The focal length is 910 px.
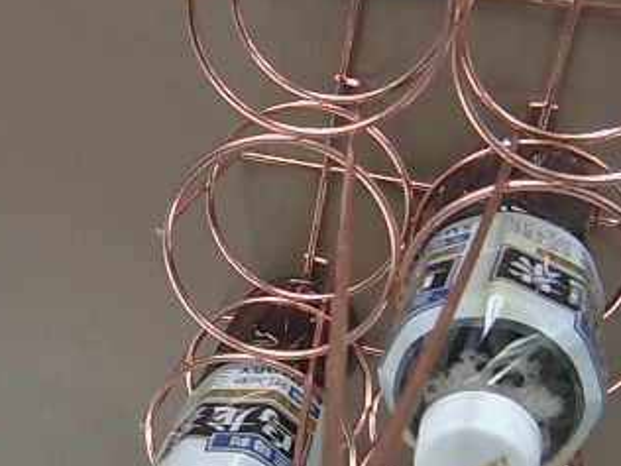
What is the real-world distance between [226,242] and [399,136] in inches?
3.84

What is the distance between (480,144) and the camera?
402 millimetres

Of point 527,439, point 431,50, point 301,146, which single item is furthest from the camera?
point 301,146

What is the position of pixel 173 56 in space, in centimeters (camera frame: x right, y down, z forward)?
(-6.2, -8.0, 41.6)

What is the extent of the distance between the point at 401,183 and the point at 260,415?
0.421ft

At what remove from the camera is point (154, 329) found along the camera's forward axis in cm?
47.0

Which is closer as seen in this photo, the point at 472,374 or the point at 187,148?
the point at 472,374

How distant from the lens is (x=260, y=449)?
32.5 centimetres

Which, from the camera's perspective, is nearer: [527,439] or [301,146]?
[527,439]

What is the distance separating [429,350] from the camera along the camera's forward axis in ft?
0.892

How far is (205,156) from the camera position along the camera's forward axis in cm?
43.0

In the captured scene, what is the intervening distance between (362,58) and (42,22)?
0.150m

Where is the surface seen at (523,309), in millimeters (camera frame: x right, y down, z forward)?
(63, 23, 281)

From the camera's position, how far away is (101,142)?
438 millimetres

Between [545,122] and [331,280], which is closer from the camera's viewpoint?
[545,122]

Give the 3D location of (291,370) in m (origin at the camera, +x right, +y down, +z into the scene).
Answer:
(-0.008, 0.057, 0.380)

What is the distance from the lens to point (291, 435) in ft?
1.129

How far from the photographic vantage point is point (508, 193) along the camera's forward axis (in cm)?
35.2

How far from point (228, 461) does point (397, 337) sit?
7.3 centimetres

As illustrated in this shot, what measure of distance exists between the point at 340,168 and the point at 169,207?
87 millimetres

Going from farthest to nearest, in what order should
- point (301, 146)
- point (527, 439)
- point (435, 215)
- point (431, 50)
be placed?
1. point (301, 146)
2. point (431, 50)
3. point (435, 215)
4. point (527, 439)

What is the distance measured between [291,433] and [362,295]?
107 millimetres

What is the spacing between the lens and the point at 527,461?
257mm
